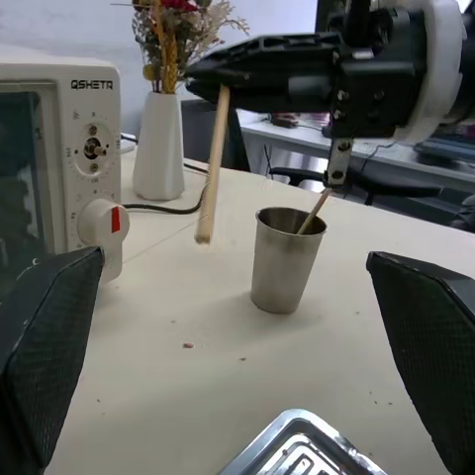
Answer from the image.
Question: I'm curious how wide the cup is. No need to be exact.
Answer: 5 centimetres

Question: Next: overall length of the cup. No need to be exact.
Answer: 10 centimetres

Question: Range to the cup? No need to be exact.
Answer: 34 centimetres

